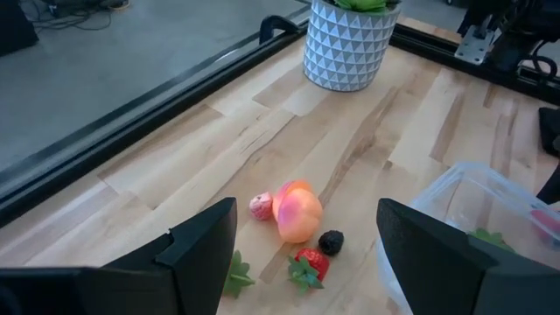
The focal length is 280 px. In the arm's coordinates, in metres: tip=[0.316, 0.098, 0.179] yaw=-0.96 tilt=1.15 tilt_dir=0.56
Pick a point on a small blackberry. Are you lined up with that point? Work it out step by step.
Small blackberry: pixel (332, 241)
Going straight down, the gripper lands: below the image
Error right in the image ≈ 0.058 m
Error up in the image ≈ 0.084 m
Image right, in the arm's axes = (cos(yaw), sin(yaw)) = (cos(-0.96), sin(-0.96)) = (0.574, -0.819)
Image up, in the arm's axes = (-sin(yaw), cos(yaw)) = (0.819, 0.574)
Move = error right × image right + error up × image up = 0.058 × (0.574, -0.819) + 0.084 × (0.819, 0.574) = (0.102, 0.001) m
Target = tip + move = (0.316, 0.098) + (0.102, 0.001) = (0.418, 0.099) m
Length of the move = √(0.102² + 0.001²) = 0.102 m
Lined up (within 0.02 m)? 0.102 ≥ 0.02, so no
